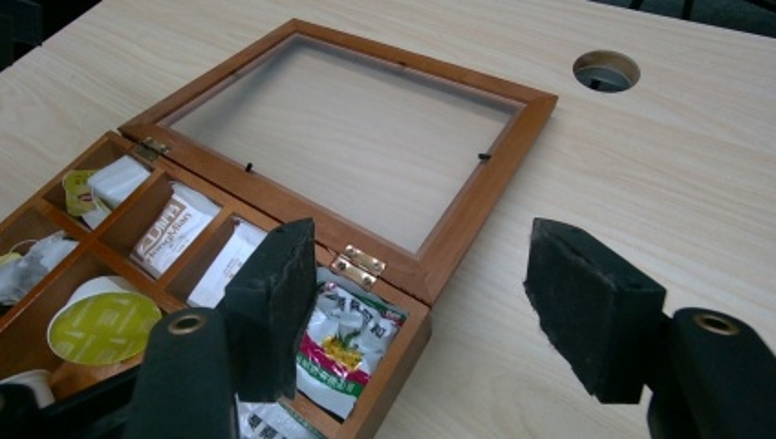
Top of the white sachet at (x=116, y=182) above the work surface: 4.9 centimetres
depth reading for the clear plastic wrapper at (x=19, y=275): 22.8 centimetres
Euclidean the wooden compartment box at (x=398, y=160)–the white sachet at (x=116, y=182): 19.1 centimetres
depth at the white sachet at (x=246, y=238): 22.9 centimetres
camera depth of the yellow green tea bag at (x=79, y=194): 26.9 centimetres
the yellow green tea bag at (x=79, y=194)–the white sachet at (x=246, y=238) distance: 13.7 centimetres
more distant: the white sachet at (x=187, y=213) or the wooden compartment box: the wooden compartment box
